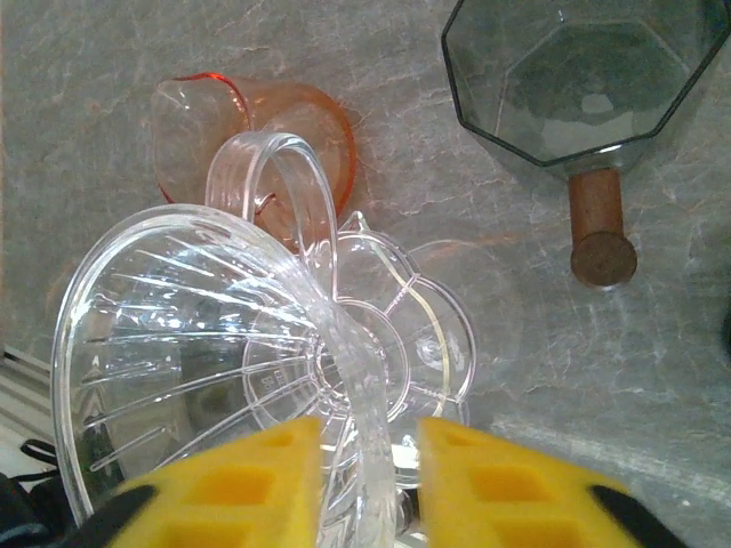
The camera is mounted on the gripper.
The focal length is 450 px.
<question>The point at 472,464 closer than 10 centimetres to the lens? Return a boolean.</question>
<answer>True</answer>
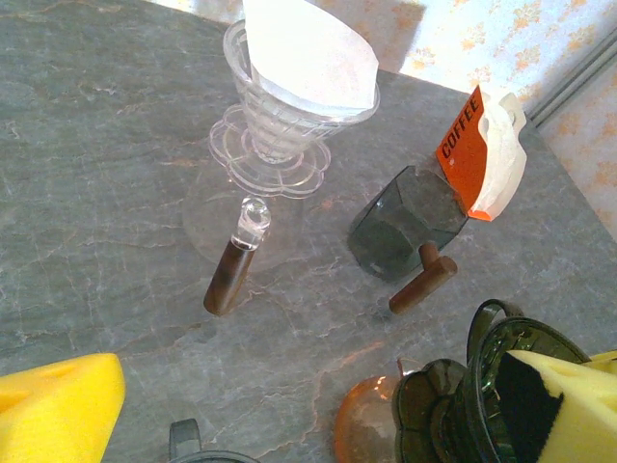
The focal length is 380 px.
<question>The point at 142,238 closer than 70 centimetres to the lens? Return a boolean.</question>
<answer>True</answer>
